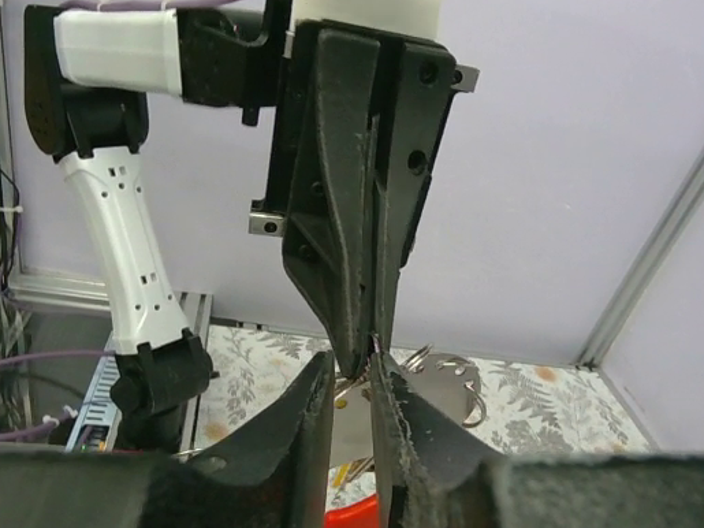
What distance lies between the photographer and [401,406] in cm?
10.1

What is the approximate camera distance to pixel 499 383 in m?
0.875

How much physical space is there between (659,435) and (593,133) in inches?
19.98

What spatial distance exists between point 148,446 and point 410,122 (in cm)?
51.3

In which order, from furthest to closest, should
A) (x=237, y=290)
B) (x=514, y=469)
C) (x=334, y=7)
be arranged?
(x=237, y=290) → (x=334, y=7) → (x=514, y=469)

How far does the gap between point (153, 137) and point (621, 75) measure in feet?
2.188

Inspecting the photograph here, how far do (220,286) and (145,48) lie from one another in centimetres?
53.6

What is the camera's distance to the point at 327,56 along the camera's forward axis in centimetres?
19.6

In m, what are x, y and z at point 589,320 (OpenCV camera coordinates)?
(0.453, 0.108, 1.008)

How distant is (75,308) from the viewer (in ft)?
2.575

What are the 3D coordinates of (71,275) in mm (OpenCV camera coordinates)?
(-432, 18, 823)

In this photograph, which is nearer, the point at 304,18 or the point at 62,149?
the point at 304,18

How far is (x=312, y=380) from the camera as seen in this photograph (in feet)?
0.390

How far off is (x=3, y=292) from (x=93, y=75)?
48.6 cm

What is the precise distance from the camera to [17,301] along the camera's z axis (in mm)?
775

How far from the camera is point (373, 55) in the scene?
0.652ft

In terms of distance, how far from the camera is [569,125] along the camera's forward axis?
2.643 ft

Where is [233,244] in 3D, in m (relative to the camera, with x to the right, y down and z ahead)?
(-0.185, -0.030, 0.839)

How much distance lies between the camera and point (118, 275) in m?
0.504

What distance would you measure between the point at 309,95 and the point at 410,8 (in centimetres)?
5.0

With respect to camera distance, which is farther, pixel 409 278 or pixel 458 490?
pixel 409 278

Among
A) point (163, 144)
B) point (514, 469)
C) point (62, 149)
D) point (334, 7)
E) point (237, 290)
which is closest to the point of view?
point (514, 469)

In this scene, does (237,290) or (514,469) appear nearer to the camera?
(514,469)
